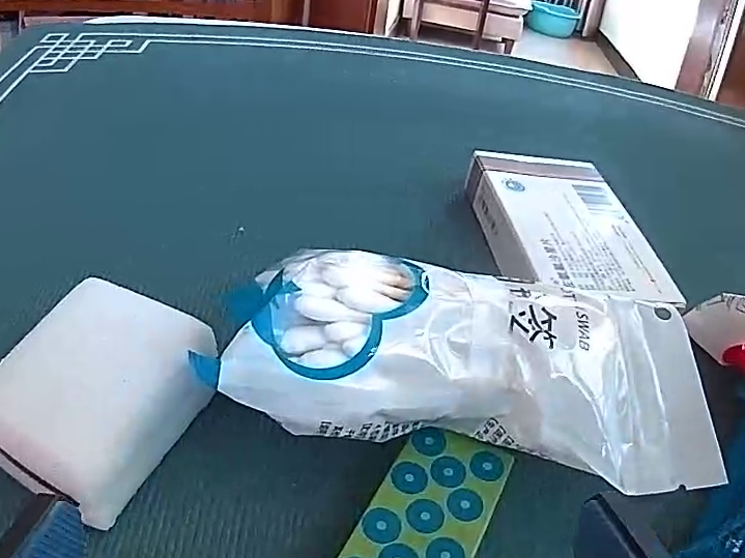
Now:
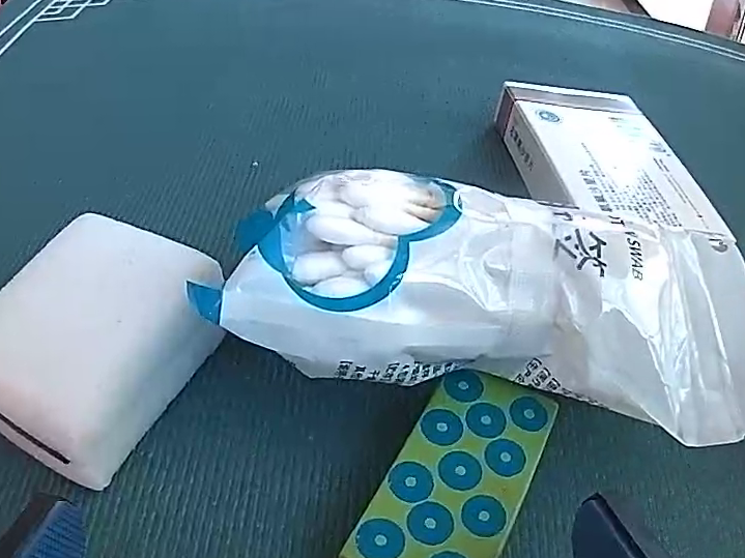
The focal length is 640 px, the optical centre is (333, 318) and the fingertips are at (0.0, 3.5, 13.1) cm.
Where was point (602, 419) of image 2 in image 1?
[551, 471]
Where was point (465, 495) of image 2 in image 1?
[429, 537]
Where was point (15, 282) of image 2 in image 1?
[28, 340]
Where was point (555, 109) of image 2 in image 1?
[521, 178]
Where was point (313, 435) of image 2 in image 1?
[296, 483]
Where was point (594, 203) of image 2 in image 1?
[553, 271]
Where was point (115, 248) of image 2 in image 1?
[120, 314]
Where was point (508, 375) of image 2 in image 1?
[468, 432]
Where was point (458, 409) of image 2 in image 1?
[424, 462]
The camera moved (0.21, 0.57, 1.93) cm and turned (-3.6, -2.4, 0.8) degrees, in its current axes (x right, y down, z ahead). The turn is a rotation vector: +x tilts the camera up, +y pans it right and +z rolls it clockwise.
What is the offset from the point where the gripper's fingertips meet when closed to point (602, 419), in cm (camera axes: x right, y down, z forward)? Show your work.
Match in image 1: (551, 471)
Lens distortion: too large to triangulate
Depth by eye ≈ 16.1 cm
Right of the camera ≈ 7.3 cm
Down from the camera ≈ 2.7 cm
From the fingertips = (right, down, depth) − fingertips = (7.3, 2.7, 16.1) − (0.0, 3.5, 13.1) = (7.3, -0.8, 3.0) cm
Between the fingers? no
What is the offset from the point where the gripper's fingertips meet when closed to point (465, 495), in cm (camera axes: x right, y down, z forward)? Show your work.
Match in image 1: (429, 537)
Lens distortion: small
Corrected for the turn = (429, 537) rotated by (3.6, 2.4, -0.8) degrees = (457, 493)
Disparity in x = 457 − 465 = -8 px, too small to triangulate
Depth by eye ≈ 12.9 cm
Right of the camera ≈ 2.8 cm
Down from the camera ≈ 3.7 cm
From the fingertips = (right, down, depth) − fingertips = (2.8, 3.7, 12.9) − (0.0, 3.5, 13.1) = (2.8, 0.2, -0.2) cm
Between the fingers? maybe
